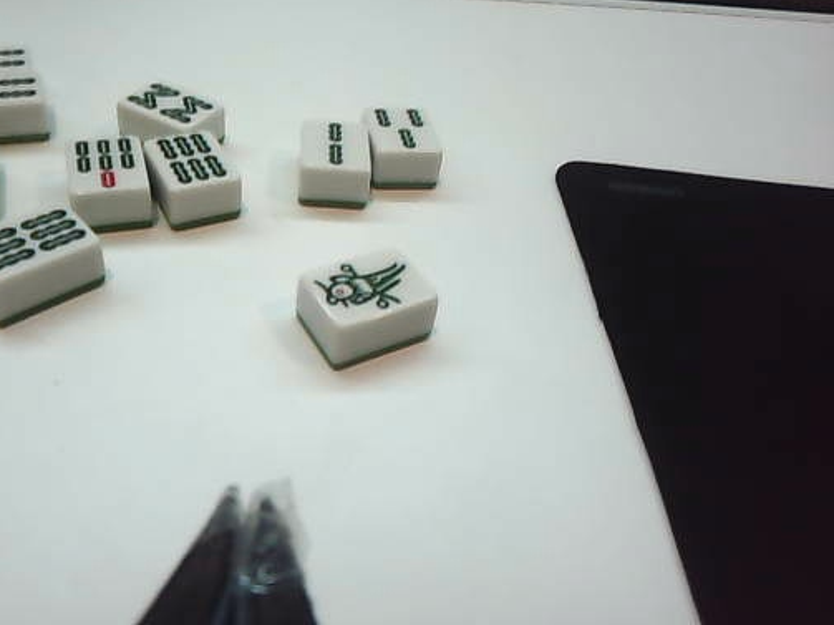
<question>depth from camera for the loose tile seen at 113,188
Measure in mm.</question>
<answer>311</answer>
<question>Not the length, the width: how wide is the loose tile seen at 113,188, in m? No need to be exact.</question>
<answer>0.03</answer>
